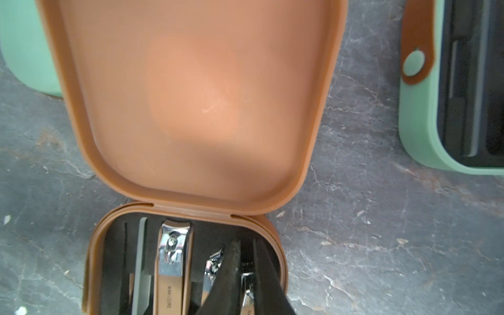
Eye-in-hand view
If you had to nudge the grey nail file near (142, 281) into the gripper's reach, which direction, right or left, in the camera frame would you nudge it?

right

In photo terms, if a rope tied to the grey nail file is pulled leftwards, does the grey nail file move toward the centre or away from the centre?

away from the centre

